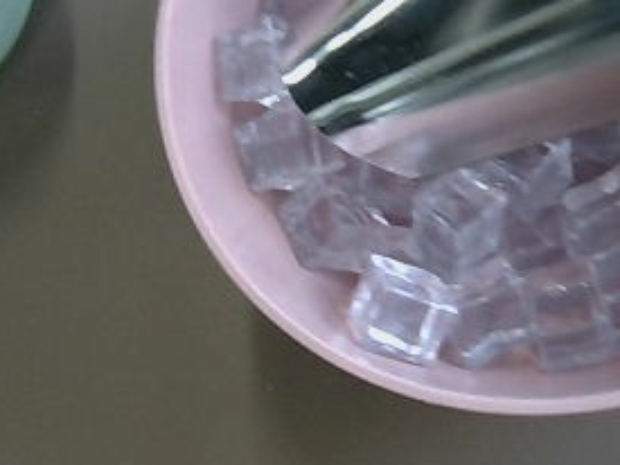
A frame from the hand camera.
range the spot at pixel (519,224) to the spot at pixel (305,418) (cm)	10.7
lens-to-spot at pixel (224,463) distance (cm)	34.9
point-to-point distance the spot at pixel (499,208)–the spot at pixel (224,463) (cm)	13.4
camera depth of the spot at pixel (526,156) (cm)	27.5
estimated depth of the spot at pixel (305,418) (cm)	34.5
